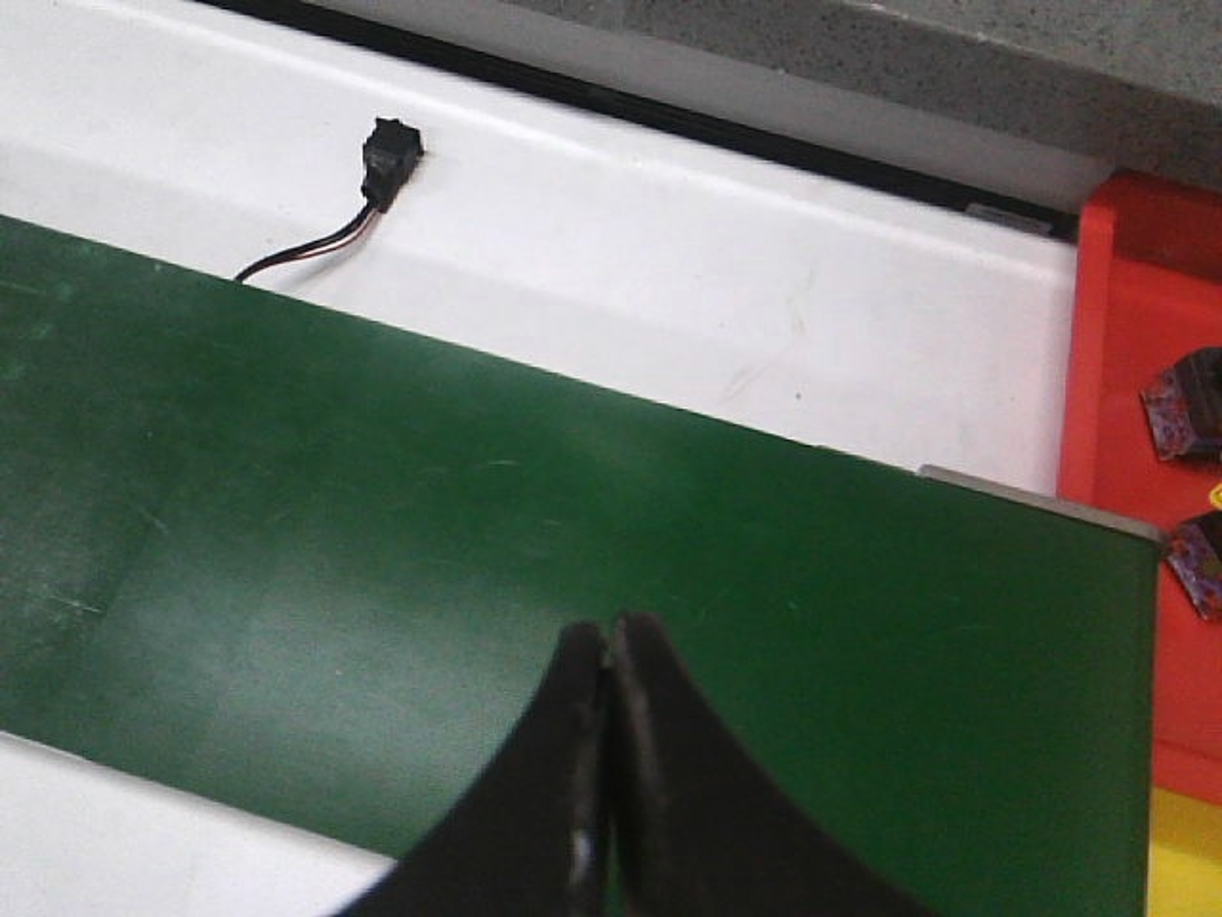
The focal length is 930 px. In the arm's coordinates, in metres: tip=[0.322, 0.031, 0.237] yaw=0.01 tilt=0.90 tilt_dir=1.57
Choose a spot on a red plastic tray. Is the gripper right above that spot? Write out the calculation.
Red plastic tray: pixel (1148, 310)
Spot straight below the gripper: (624, 853)
Gap right in the image ≈ 0.234 m
Gap up in the image ≈ 0.216 m
Image right, in the arm's axes = (cos(yaw), sin(yaw)) = (cos(0.01), sin(0.01)) = (1.000, 0.010)
Image up, in the arm's axes = (-sin(yaw), cos(yaw)) = (-0.010, 1.000)
Move = gap right · image right + gap up · image up = 0.234 · (1.000, 0.010) + 0.216 · (-0.010, 1.000) = (0.232, 0.218) m
New position = tip + move = (0.322, 0.031) + (0.232, 0.218) = (0.554, 0.249) m
Length of the move = √(0.232² + 0.218²) = 0.318 m
Lined up (within 0.02 m)? 0.318 ≥ 0.02, so no
